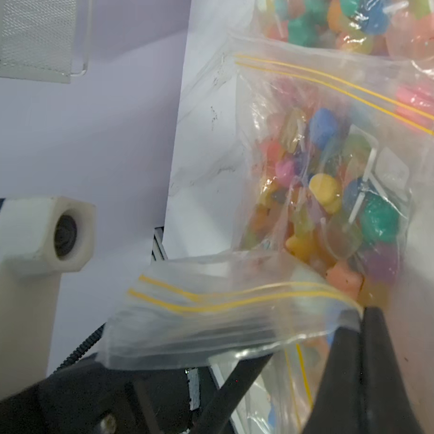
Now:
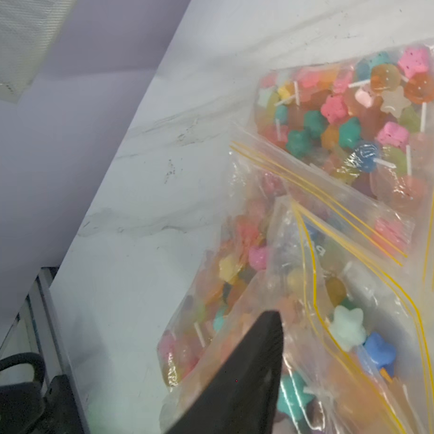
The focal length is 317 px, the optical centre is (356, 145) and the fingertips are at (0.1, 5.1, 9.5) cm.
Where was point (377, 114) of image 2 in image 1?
out of view
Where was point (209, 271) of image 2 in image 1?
[249, 197]
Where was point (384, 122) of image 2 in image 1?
out of view
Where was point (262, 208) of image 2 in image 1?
[280, 121]
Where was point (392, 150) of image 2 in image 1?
out of view
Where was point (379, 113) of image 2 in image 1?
out of view
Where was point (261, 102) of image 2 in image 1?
[261, 5]
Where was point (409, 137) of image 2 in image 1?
out of view
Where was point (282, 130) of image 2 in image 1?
[283, 25]
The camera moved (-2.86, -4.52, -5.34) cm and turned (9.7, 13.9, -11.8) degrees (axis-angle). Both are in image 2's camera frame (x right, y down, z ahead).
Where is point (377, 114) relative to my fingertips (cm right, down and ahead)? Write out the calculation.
In image 1: out of view, so can't triangulate
Depth by eye ≈ 23.1 cm
Right of the camera = (x − centre x) × depth ÷ focal length = (377 − 356) × 23.1 ÷ 317 = 1.5 cm
Down from the camera = (y − centre y) × depth ÷ focal length = (114 − 145) × 23.1 ÷ 317 = -2.3 cm
From the fingertips = (right, down, depth) − fingertips = (1.5, -2.3, 23.1) − (0.1, 5.1, 9.5) = (1.4, -7.4, 13.6) cm
Between the fingers? no
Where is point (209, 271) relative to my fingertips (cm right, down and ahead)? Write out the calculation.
In image 1: (249, 197)
Lens distortion: small
Corrected for the turn = (249, 197) rotated by (-9.7, -13.9, 11.8) degrees = (131, 229)
Disparity in x = 131 − 209 = -78 px
Pixels from centre = 131 − 356 = -225 px
Depth = (focal length × move right − pixels from centre × move ahead) ÷ disparity = (317 × (-2.86) − (-225) × (-5.34)) ÷ (-78) = (-906.62 − 1201.5) ÷ (-78) = -2108.12 ÷ (-78) = 27.0 cm
Right of the camera ≈ -12.6 cm
Down from the camera ≈ 10.0 cm
From the fingertips = (right, down, depth) − fingertips = (-12.6, 10.0, 27.0) − (0.1, 5.1, 9.5) = (-12.7, 4.9, 17.5) cm
Between the fingers? no
